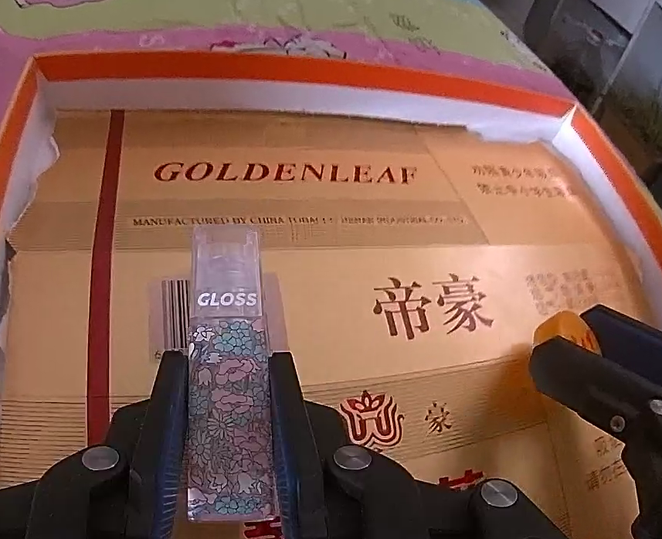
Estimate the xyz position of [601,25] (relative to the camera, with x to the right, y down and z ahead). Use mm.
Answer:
(908, -729, 1199)

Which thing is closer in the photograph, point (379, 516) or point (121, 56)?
point (379, 516)

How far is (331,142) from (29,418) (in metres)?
0.167

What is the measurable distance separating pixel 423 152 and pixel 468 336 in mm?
100

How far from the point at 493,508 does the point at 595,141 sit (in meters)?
0.249

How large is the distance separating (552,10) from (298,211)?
168.6 cm

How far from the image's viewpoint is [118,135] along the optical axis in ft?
0.600

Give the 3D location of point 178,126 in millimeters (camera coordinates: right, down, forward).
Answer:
(-66, -63, 195)

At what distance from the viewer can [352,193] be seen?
19.7cm

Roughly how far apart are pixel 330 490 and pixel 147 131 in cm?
16.8

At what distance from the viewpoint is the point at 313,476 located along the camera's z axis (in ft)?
0.258

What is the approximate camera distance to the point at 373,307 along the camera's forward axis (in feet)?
0.538

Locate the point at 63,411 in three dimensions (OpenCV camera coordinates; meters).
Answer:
(-0.073, 0.042, 0.115)

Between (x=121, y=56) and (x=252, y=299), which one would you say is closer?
(x=252, y=299)

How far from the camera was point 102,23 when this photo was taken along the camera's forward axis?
0.241 meters

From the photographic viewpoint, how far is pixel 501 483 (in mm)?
76

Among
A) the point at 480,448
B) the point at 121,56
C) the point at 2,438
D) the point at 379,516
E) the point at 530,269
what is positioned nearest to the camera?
the point at 379,516

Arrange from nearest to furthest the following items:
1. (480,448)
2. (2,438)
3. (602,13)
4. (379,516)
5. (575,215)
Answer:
(379,516)
(2,438)
(480,448)
(575,215)
(602,13)

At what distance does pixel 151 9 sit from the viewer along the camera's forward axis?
26.3 cm

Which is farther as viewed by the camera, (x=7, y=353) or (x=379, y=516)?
(x=7, y=353)

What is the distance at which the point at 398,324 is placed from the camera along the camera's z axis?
0.535ft

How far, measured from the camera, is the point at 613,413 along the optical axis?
0.386 ft

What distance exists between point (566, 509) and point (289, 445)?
12.4 cm
